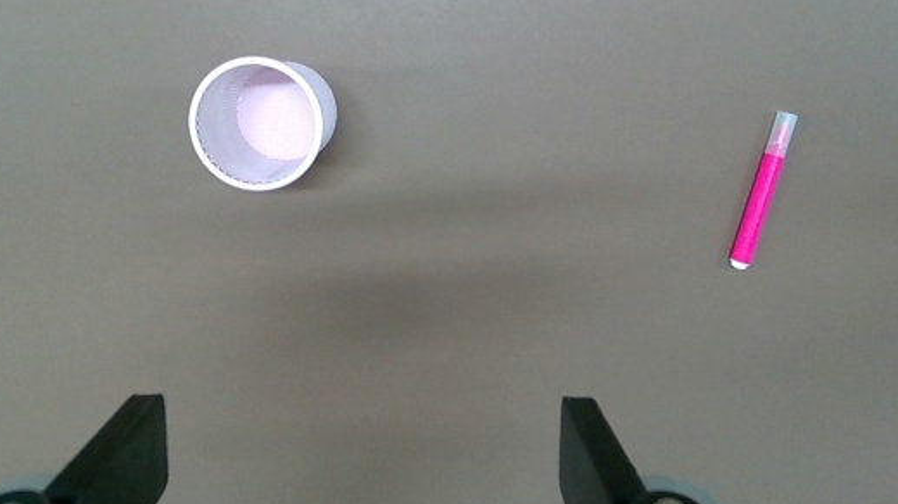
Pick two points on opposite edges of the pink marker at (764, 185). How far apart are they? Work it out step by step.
Real size ≈ 13.2 cm
Opposite edges: (737, 269), (788, 113)
Size in pixels = √((788 - 737)² + (269 - 113)²) = 164 px
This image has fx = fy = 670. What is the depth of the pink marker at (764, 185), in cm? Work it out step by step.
Distance = focal length × real size / size in pixels = 670 × 13.2 / 164 = 53.9 cm
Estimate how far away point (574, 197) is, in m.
0.547
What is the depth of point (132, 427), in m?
0.133
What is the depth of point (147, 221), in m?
0.558
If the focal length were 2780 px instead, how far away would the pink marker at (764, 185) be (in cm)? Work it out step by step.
Distance = focal length × real size / size in pixels = 2780 × 13.2 / 164 = 223.8 cm
